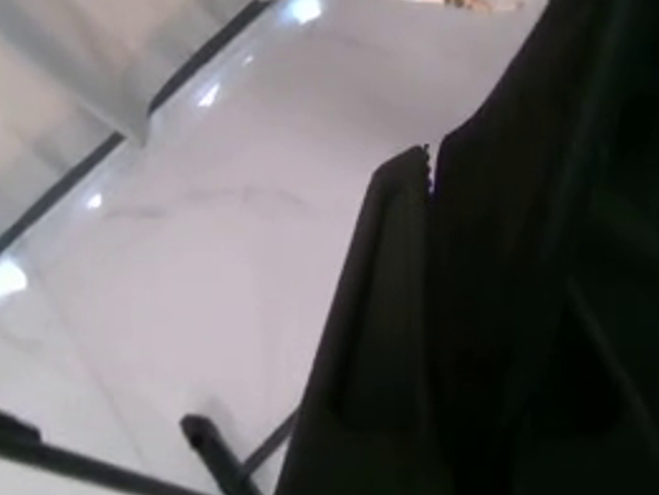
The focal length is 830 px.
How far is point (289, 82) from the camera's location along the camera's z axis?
150.5 centimetres

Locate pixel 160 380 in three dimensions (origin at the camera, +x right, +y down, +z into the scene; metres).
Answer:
(-0.266, 0.210, 1.336)

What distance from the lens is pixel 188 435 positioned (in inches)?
48.17

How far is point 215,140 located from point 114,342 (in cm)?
40.1

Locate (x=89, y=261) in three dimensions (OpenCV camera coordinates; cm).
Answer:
(-43.2, 2.4, 151.4)

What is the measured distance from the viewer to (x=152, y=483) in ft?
3.052

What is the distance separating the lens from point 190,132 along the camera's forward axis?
5.093 feet

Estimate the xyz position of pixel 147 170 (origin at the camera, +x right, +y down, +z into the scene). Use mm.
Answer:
(-338, -145, 1555)

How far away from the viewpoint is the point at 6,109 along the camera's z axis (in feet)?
4.864

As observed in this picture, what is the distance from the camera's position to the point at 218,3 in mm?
1565

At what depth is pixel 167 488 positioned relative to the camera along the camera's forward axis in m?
0.951

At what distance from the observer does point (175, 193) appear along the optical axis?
149.9 cm

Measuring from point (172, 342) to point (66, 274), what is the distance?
0.299 meters

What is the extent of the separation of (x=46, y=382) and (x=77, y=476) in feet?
2.121

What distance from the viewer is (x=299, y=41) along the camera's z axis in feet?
5.058

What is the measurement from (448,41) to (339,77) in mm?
204

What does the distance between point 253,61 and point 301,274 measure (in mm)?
480
